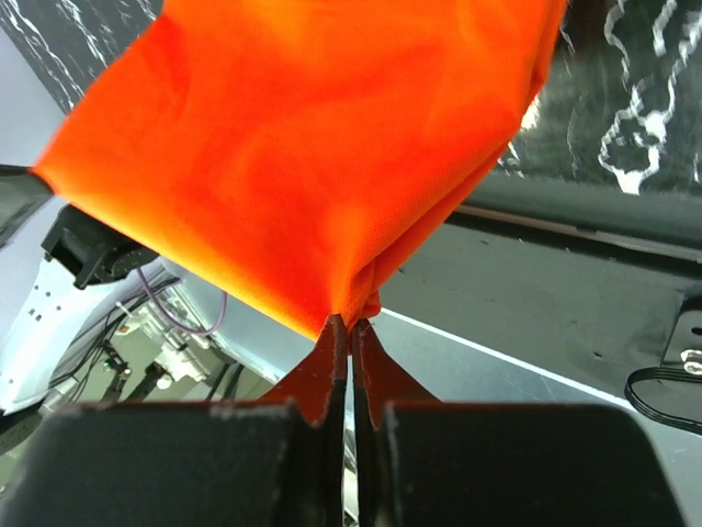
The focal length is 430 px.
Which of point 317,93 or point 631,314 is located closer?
point 317,93

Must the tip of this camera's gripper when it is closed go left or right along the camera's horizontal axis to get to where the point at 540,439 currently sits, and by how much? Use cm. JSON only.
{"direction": "right", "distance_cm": 1.6}

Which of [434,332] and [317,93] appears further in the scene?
[434,332]

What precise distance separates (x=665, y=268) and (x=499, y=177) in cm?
9.4

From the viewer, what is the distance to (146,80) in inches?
9.21

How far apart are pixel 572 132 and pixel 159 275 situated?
0.79 meters

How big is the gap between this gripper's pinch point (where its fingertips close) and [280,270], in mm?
39

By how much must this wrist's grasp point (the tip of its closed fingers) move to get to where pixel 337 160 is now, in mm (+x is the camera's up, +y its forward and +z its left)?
(65, 35, 6)

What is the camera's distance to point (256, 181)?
19.1 centimetres

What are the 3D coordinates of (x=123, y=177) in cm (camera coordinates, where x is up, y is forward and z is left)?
(4.6, 21.8, 11.9)

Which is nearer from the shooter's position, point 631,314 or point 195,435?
point 195,435

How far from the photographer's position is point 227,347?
1013mm

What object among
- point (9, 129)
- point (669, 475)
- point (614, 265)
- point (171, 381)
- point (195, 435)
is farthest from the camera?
point (171, 381)

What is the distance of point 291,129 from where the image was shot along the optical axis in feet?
0.65

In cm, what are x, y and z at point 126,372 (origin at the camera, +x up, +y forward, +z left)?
(-32.1, 131.0, 70.3)

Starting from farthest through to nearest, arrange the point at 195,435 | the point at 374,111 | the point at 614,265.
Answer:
the point at 614,265 → the point at 374,111 → the point at 195,435

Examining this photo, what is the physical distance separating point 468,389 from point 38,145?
28.33 inches

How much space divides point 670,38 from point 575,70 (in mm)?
33

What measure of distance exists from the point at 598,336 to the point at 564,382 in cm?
6.5

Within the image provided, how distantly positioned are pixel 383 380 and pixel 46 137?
0.79 meters

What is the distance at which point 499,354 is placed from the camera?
345mm

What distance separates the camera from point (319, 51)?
201mm

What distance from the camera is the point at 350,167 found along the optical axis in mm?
181

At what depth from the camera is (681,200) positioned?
188 mm

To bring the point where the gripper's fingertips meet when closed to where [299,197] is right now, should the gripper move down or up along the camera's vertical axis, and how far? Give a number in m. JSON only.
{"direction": "up", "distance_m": 0.050}

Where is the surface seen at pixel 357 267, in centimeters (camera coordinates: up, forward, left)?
(0.0, 14.6, -0.1)

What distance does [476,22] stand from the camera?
16.5 cm
